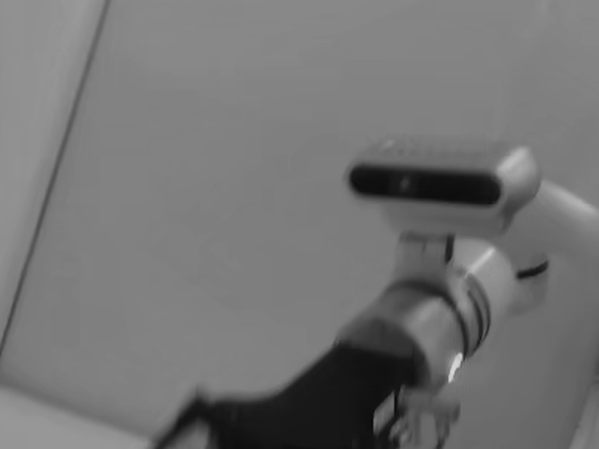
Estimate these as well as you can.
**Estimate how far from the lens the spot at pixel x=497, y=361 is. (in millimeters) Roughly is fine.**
1717 mm

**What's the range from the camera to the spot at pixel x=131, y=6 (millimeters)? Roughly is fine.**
884 mm

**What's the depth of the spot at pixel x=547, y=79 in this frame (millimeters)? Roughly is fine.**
1832 mm

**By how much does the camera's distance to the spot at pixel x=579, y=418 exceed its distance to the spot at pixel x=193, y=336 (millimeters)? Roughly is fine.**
967 mm

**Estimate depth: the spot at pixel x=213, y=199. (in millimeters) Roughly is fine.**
875 mm

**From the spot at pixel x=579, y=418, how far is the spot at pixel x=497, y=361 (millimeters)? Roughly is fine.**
270 mm

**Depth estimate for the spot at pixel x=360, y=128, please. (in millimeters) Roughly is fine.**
854 mm

